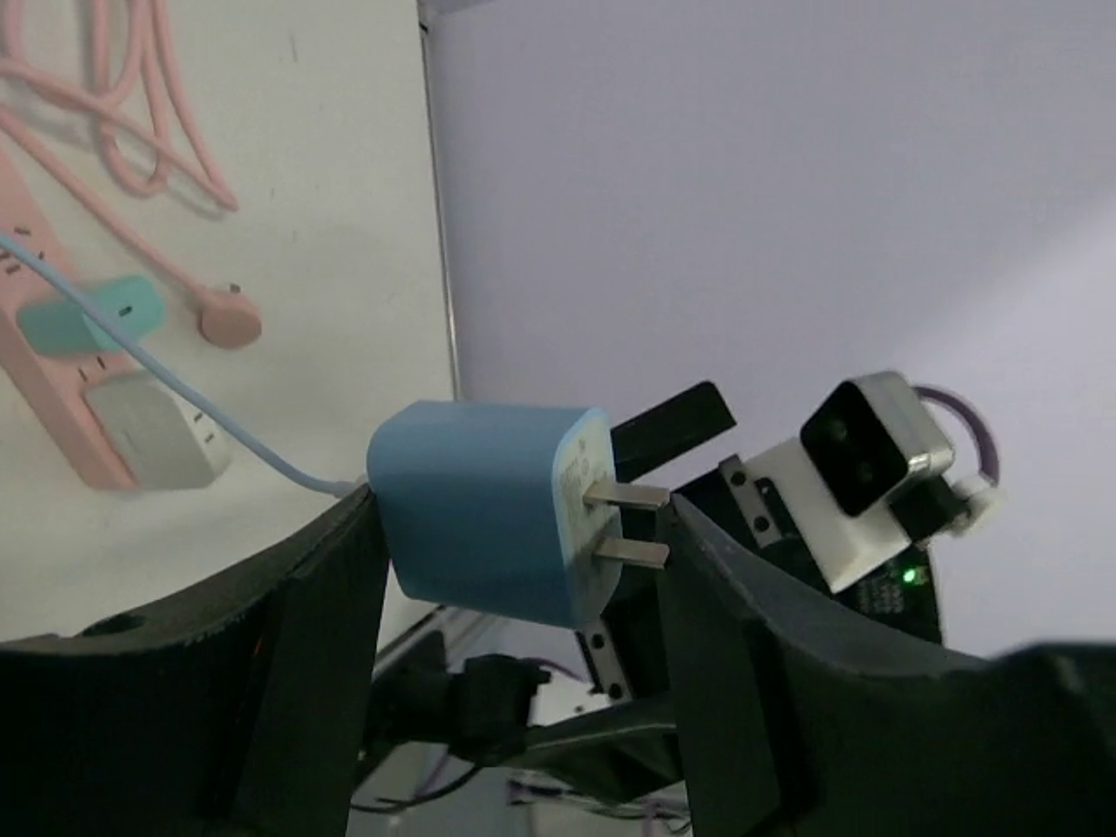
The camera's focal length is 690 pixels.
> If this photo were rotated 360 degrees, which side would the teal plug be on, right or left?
left
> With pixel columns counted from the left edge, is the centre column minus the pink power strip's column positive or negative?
positive
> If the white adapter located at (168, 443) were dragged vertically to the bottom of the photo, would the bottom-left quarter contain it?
yes
